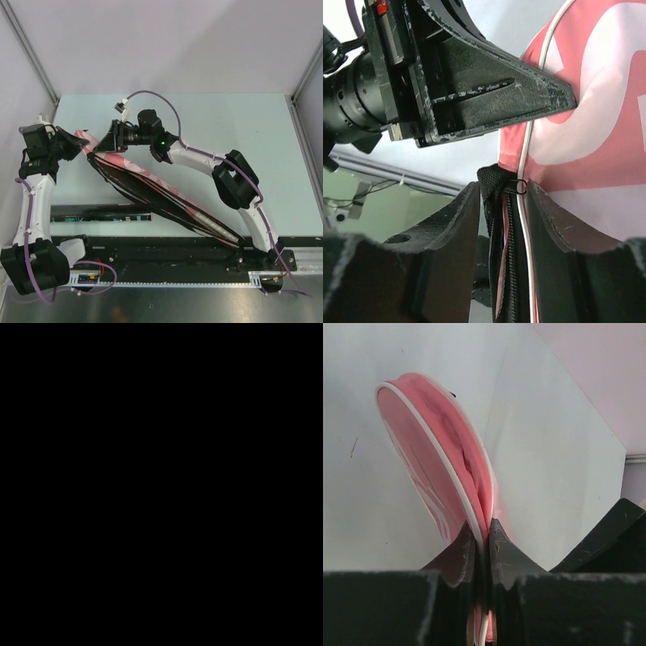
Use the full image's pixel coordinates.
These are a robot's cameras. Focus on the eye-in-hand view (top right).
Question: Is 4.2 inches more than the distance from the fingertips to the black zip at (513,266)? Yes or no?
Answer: Yes

